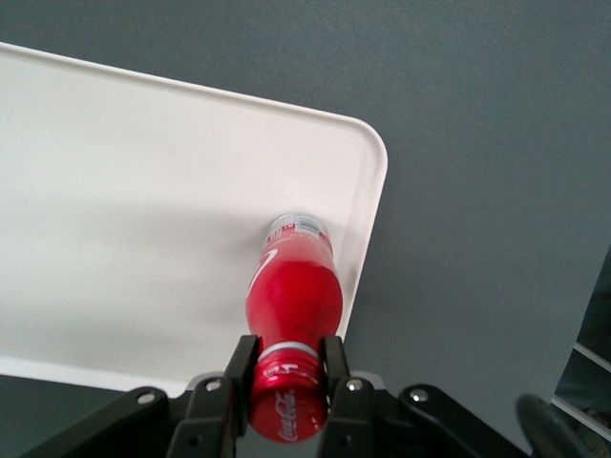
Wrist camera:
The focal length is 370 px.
Input: I need to know which of the red cap at (288,405) and the tray at (124,219) is farther from the camera. Use a full sentence.
Output: For the red cap at (288,405) versus the tray at (124,219), the deeper object is the tray.
Input: Are the camera and the bottle at (294,286) separated by more than 15 inches? Reply YES or NO.
Output: NO.
Input: Compute the depth of the point at (519,159) in camera coordinates. Give it in inches. Use a full sentence.
Output: The z-distance from the camera to the point at (519,159) is 11.4 inches.
Input: Give me the depth of the point at (507,338). Give it in inches. Use a full sentence.
Output: The distance from the camera to the point at (507,338) is 13.1 inches.
Input: I need the depth offset of the point at (452,396) relative to the point at (118,253), please. Give it in inches. Use a full sentence.
Output: Compared with the point at (118,253), the point at (452,396) is farther from the lens by 2.3 inches.
Input: Depth to the point at (153,246), please. Give it in inches. Use a full sentence.
Output: The distance between the lens and the point at (153,246) is 11.4 inches.
Input: In three-dimensional space, how far apart are the point at (465,61) and the bottle at (294,286)? Give it in inches. Use a full sentence.
Output: The distance of the point at (465,61) from the bottle at (294,286) is about 8.6 inches.
Input: The point at (465,61) is less than 20 inches from camera, true? Reply YES or NO.
Output: YES.
